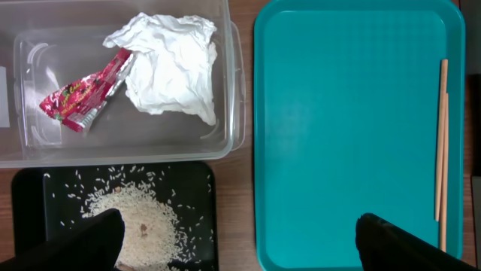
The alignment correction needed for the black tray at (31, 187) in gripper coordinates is 30.3 centimetres to the left and 14.7 centimetres down.
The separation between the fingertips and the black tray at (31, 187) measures 39.6 centimetres.
